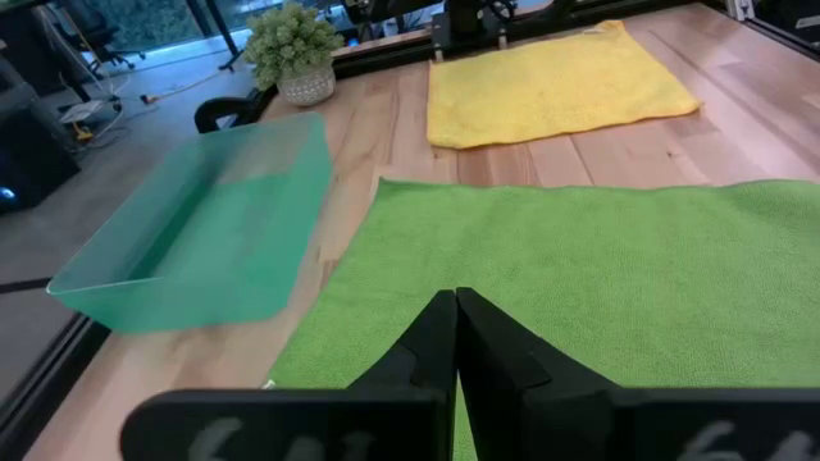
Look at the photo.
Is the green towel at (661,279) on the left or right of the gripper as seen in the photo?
right

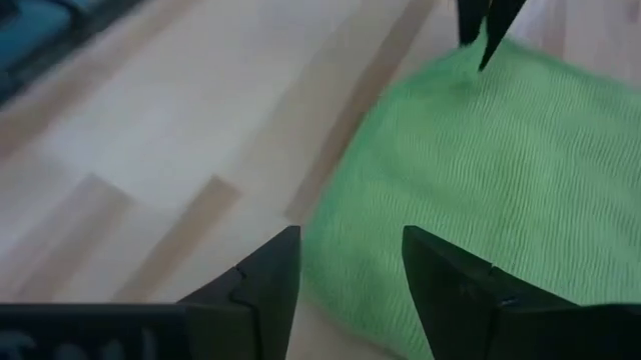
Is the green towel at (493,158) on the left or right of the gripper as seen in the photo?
right

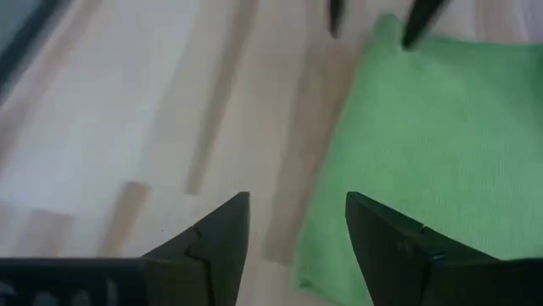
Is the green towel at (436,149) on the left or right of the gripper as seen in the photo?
right

